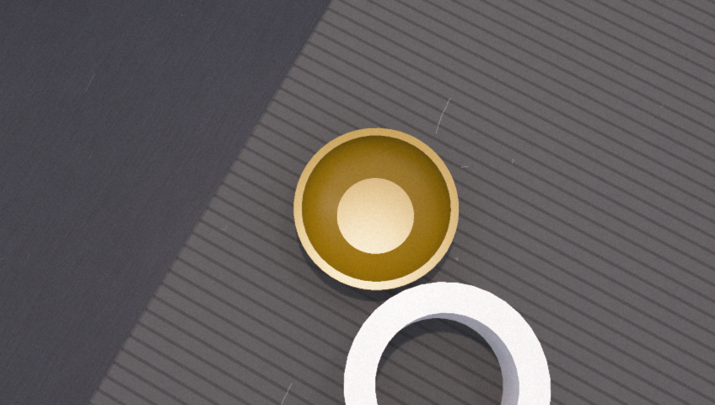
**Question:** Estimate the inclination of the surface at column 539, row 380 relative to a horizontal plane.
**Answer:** 0°

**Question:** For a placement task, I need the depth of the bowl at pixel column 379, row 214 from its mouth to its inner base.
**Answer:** 2.5 centimeters

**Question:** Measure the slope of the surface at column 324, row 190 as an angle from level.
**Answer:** 41°

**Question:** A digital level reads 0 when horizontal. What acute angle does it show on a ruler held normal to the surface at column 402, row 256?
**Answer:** 55°

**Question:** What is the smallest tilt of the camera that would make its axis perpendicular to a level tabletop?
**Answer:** 12°

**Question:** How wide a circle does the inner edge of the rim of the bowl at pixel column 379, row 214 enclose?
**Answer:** 8.6 centimeters

